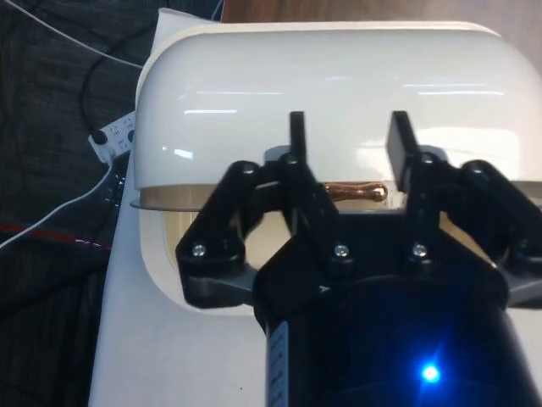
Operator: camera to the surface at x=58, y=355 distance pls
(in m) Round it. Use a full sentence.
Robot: Looking through the camera, the surface at x=58, y=355 is about 1.44 metres away.
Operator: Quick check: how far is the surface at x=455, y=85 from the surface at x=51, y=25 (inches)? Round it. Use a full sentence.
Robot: From the surface at x=455, y=85 to the surface at x=51, y=25 it is 53 inches.
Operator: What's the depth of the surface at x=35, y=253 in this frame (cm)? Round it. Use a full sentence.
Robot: Measured from the camera, the surface at x=35, y=253 is 146 centimetres away.
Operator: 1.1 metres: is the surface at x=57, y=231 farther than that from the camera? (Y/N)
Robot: Y
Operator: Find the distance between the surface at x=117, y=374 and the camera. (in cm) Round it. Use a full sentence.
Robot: The estimated depth of the surface at x=117, y=374 from the camera is 63 centimetres.
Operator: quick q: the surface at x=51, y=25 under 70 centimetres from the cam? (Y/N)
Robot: N
